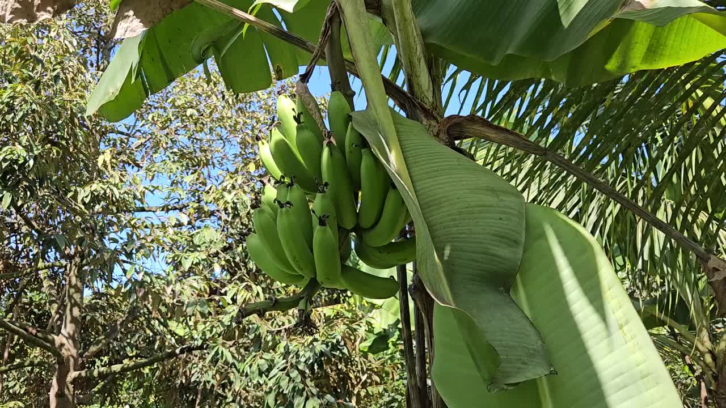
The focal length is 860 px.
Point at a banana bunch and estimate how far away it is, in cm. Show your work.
Pixel: (326, 204)
Edge pixels: (285, 96), (360, 294)
Apparent size = sqrt((360 - 285)^2 + (294 - 96)^2) = 212 px
Physical size: about 38.7 cm
Depth = focal length * physical size / apparent size = 860 * 38.7 / 212 = 157.0 cm
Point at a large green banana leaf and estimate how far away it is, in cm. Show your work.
Pixel: (466, 241)
Edge pixels: (394, 113), (534, 376)
Apparent size = sqrt((534 - 394)^2 + (376 - 113)^2) = 298 px
Physical size: about 42.5 cm
Depth = focal length * physical size / apparent size = 860 * 42.5 / 298 = 122.7 cm
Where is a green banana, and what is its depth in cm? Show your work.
Pixel: (339, 185)
Edge pixels: (326, 141), (350, 228)
Apparent size = sqrt((350 - 326)^2 + (228 - 141)^2) = 90 px
Physical size: about 16.0 cm
Depth = focal length * physical size / apparent size = 860 * 16.0 / 90 = 152.9 cm
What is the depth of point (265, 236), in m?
1.619
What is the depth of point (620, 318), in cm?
113.2
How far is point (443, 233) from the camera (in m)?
1.223
